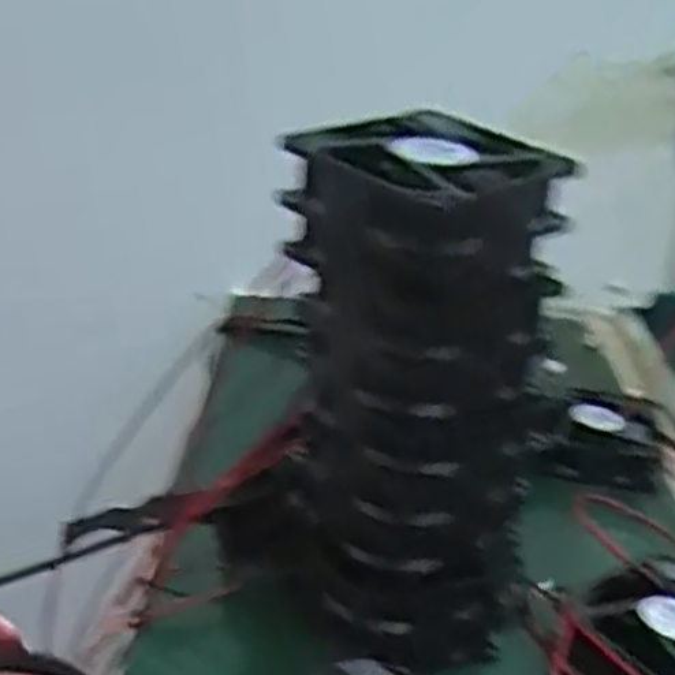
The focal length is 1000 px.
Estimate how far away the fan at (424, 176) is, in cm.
36.7
